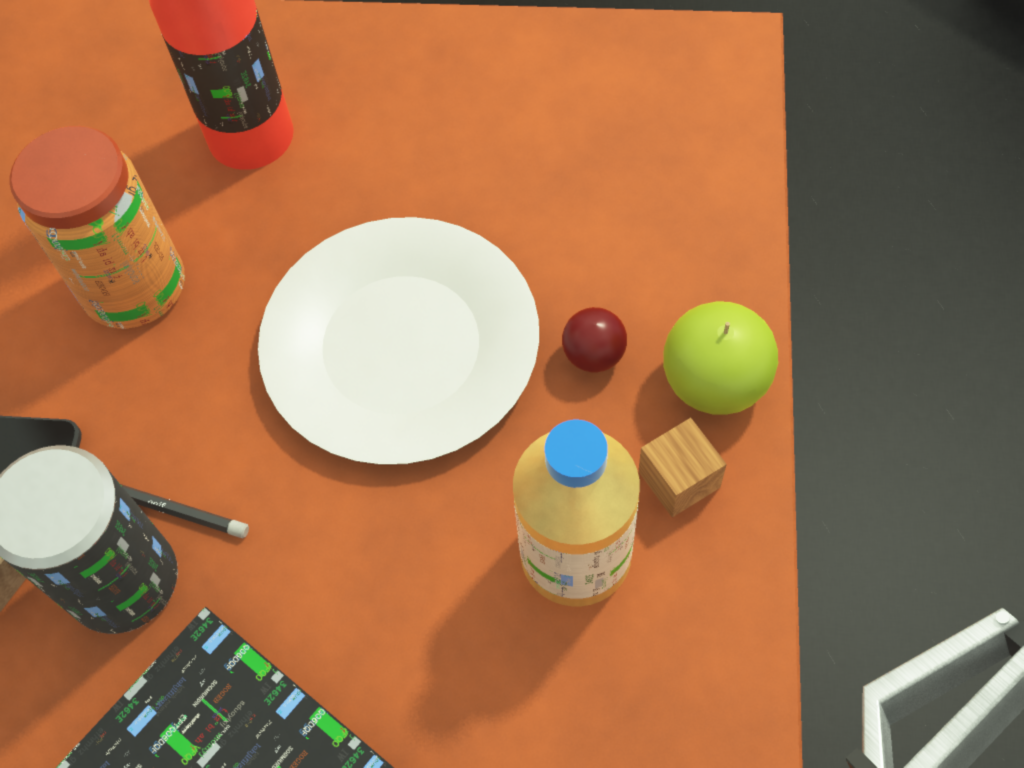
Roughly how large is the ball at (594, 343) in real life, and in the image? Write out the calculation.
True size: about 3.8 cm
Opposite edges: (594, 307), (594, 371)
Apparent size = 371 - 307 = 64 px
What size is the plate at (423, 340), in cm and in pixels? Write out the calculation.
True size: about 17.4 cm
Opposite edges: (259, 340), (538, 340)
Apparent size = 538 - 259 = 279 px
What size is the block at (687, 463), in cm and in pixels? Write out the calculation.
True size: about 4.4 cm
Opposite edges: (650, 486), (713, 447)
Apparent size = sqrt((713 - 650)^2 + (486 - 447)^2) = 74 px
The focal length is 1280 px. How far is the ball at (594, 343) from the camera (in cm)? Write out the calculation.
Depth = focal length * true size / apparent size = 1280 * 3.8 / 64 = 76.0 cm
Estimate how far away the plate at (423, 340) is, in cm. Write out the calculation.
Depth = focal length * true size / apparent size = 1280 * 17.4 / 279 = 79.8 cm
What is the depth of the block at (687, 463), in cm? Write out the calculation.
Depth = focal length * true size / apparent size = 1280 * 4.4 / 74 = 76.1 cm
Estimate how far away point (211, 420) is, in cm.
78.8
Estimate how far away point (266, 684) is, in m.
0.696
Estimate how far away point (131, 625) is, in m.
0.718
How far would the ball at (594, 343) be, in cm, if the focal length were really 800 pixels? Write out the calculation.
Depth = focal length * true size / apparent size = 800 * 3.8 / 64 = 47.5 cm
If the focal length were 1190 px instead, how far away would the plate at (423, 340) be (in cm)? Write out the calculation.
Depth = focal length * true size / apparent size = 1190 * 17.4 / 279 = 74.2 cm
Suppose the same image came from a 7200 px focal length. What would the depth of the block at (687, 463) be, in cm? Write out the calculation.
Depth = focal length * true size / apparent size = 7200 * 4.4 / 74 = 428.1 cm
